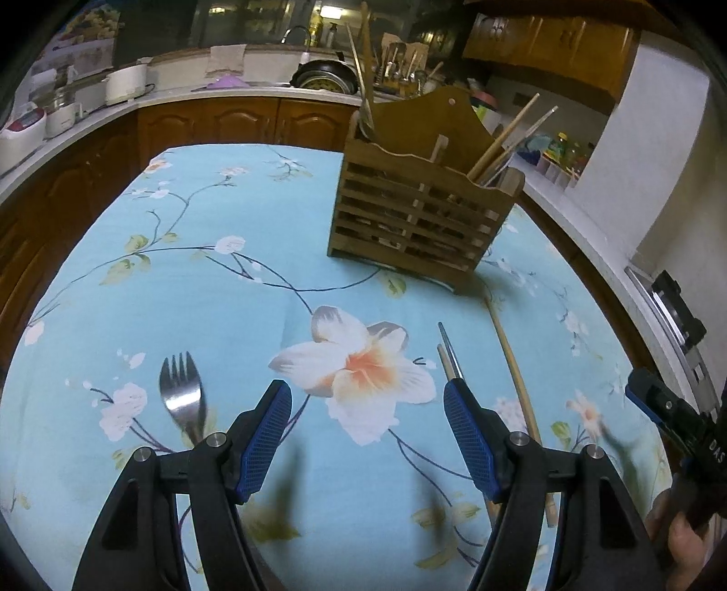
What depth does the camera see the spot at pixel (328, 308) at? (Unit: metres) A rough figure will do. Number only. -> 0.22
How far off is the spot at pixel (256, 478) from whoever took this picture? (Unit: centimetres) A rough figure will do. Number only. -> 7
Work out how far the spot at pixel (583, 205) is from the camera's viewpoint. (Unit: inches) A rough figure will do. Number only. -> 29
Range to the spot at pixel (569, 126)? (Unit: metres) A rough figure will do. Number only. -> 0.90
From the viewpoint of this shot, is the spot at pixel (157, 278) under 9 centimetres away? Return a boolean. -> False
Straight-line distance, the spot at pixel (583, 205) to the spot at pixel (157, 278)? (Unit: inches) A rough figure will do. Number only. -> 45
